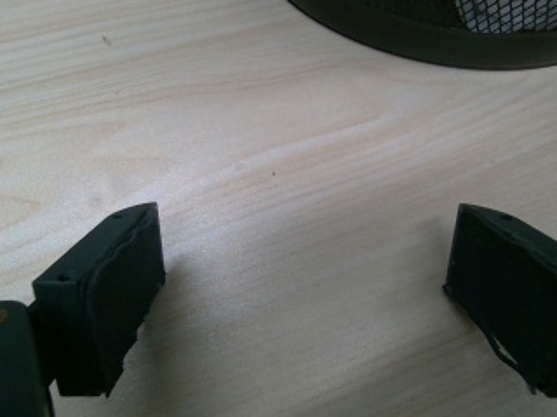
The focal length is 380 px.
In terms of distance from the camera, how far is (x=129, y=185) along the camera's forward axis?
4.69 inches

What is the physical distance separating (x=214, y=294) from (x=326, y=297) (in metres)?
0.03

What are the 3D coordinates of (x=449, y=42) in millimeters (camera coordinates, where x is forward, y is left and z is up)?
(134, -61, 59)

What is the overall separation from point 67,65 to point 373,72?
0.12 m

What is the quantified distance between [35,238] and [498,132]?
0.508 feet

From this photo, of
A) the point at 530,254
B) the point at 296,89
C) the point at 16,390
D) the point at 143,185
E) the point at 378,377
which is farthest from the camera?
the point at 296,89

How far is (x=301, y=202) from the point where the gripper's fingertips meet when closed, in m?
0.01

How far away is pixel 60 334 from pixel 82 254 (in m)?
0.01

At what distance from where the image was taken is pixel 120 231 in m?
0.07

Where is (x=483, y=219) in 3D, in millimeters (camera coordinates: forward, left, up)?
(83, -45, -2)

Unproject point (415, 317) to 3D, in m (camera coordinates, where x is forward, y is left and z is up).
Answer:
(0.103, -0.037, -0.030)

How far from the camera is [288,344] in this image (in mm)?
98

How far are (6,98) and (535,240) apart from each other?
0.17 meters

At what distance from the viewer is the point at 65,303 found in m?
0.06

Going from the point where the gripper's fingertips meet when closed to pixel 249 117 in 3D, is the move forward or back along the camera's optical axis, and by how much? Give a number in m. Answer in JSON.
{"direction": "forward", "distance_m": 0.020}

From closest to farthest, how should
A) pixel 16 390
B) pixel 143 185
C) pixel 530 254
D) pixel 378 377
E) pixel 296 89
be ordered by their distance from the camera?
pixel 16 390, pixel 530 254, pixel 378 377, pixel 143 185, pixel 296 89

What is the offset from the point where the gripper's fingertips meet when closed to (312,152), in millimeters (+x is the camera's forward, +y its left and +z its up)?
(14, -2, 25)

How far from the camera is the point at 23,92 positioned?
136 millimetres

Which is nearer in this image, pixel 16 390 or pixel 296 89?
pixel 16 390

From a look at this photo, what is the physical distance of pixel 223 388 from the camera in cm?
9.3

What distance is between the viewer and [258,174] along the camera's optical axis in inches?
4.81

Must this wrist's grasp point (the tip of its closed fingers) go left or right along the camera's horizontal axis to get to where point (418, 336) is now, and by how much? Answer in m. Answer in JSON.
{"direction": "right", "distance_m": 0.028}

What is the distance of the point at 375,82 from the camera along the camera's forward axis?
142mm

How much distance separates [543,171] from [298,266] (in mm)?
89

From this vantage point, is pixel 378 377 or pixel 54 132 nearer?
pixel 378 377

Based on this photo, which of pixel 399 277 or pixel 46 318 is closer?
pixel 46 318

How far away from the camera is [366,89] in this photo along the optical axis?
0.460 feet
